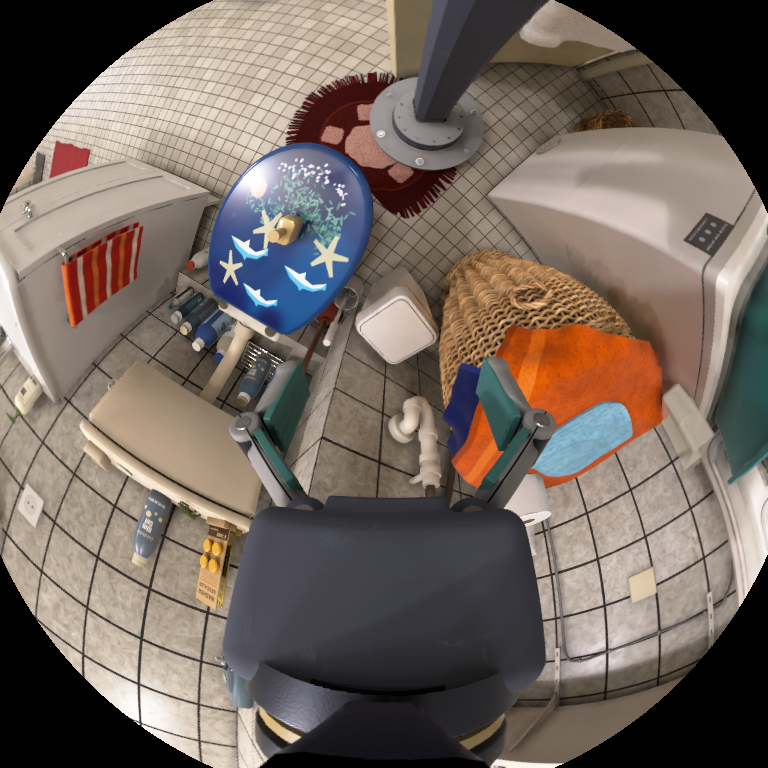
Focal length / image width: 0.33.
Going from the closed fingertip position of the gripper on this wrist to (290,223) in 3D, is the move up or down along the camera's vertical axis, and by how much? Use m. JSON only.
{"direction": "up", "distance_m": 0.278}

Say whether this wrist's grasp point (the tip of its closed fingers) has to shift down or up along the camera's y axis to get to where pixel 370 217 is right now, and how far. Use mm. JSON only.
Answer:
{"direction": "up", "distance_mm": 307}

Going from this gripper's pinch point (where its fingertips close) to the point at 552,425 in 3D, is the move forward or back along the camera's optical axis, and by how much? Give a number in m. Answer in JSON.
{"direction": "back", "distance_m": 0.052}

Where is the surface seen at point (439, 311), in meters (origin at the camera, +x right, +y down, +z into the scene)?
(0.229, -0.299, 0.997)

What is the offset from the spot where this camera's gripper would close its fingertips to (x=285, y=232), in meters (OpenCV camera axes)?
(-0.177, -0.261, 0.229)

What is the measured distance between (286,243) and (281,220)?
0.046 metres

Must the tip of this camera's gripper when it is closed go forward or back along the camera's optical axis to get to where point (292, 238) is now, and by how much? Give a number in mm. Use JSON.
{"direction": "forward", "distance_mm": 261}

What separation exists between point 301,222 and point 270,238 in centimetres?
8.6

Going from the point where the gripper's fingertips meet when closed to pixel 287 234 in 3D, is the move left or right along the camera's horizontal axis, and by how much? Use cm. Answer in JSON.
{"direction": "left", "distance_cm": 17.7}

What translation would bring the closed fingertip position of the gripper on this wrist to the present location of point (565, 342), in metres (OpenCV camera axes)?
(0.253, -0.054, 0.156)

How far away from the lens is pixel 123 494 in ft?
1.119

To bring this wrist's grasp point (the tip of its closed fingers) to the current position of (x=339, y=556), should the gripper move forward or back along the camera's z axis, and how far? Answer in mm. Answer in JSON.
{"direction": "back", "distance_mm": 92}

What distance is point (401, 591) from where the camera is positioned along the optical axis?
0.124ft

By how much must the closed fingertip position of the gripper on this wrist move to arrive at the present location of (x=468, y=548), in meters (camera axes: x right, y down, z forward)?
(0.014, 0.040, -0.092)

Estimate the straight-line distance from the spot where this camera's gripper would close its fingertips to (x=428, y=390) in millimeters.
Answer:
799

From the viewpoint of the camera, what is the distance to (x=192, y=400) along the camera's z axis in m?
0.486

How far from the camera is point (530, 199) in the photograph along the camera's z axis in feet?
1.328

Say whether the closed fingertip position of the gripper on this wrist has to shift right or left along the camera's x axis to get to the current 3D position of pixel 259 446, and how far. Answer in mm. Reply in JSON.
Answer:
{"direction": "left", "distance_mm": 51}

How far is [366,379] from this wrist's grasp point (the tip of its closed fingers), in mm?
590
